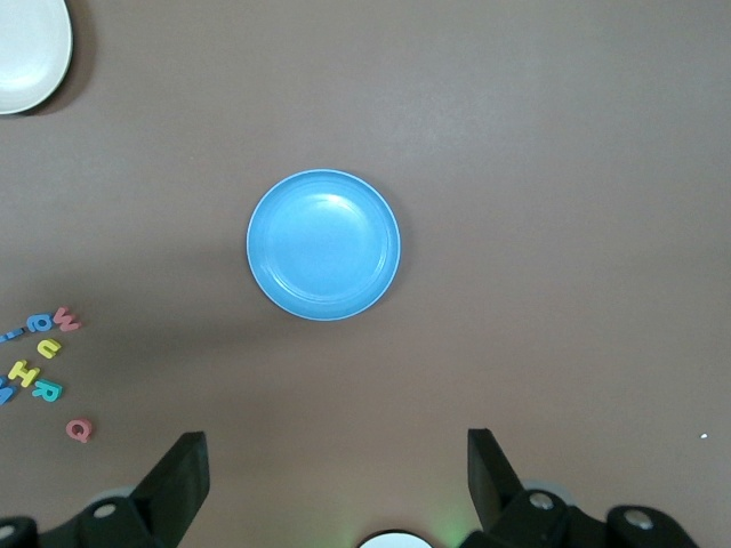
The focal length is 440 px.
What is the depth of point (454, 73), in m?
0.55
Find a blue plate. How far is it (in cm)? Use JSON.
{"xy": [323, 240], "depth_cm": 58.7}
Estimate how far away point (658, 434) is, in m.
0.67
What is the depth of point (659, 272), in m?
0.61
